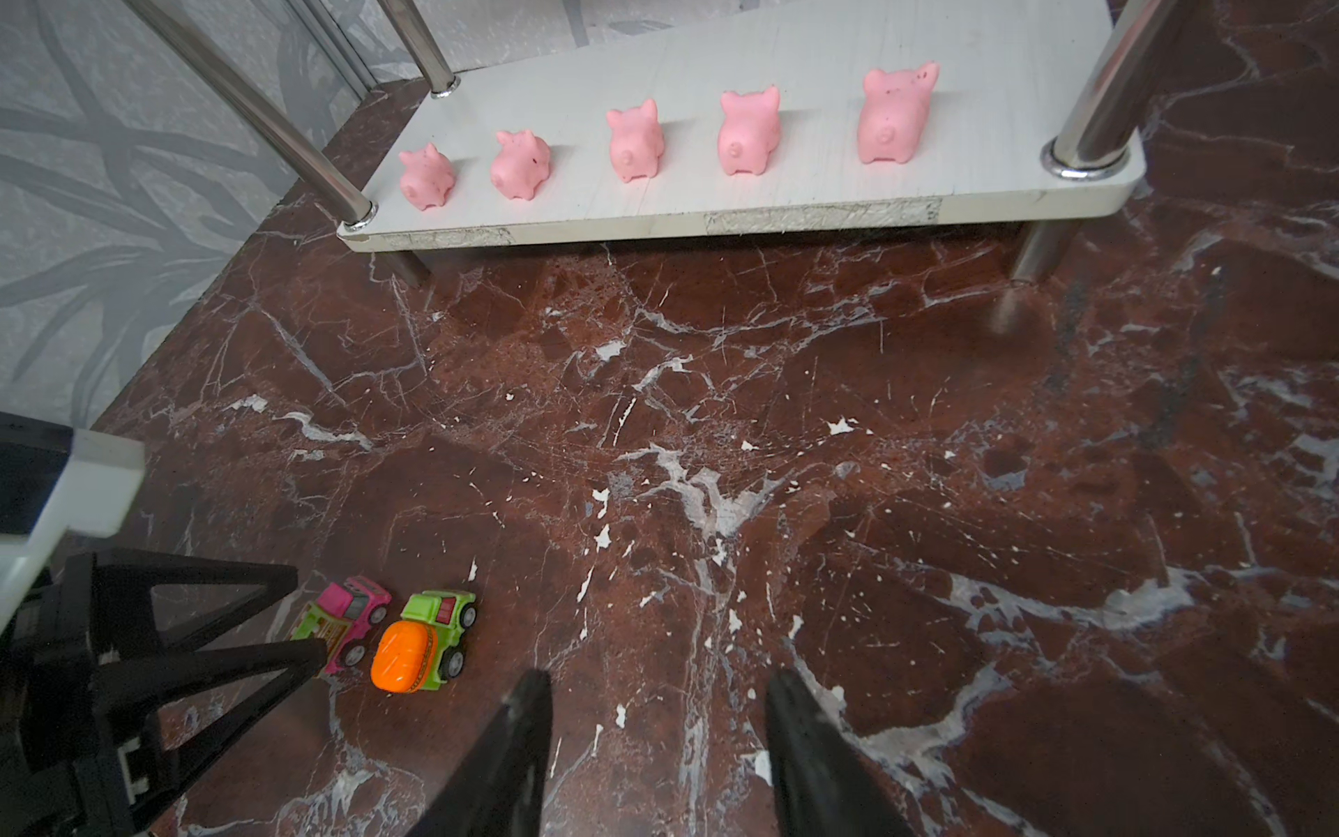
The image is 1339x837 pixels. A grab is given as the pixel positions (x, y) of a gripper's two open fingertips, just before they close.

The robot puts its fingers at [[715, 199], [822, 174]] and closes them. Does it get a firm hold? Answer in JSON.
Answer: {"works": false, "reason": "misses"}

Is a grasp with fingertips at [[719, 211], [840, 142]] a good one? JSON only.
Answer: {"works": false, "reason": "misses"}

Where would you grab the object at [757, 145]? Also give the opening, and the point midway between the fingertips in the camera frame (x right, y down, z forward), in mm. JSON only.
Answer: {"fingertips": [[703, 163], [803, 136]], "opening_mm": 56, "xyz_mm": [57, -143, 266]}

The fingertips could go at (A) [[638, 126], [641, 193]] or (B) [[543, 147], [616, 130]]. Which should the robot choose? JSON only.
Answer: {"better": "A", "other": "misses"}

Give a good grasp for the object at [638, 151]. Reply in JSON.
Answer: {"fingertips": [[602, 166], [680, 148]]}

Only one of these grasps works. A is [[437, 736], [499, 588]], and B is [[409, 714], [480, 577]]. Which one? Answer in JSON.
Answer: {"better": "B", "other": "slips"}

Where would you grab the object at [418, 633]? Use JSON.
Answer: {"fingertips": [[409, 736], [464, 557]]}

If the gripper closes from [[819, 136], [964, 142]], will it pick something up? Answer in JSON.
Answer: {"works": true}

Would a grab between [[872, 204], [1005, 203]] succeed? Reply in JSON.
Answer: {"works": false, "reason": "misses"}

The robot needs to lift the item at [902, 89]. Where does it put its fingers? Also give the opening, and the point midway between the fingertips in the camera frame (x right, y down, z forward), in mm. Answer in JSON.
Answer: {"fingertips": [[837, 139], [951, 130]], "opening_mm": 53, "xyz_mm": [122, -136, 240]}

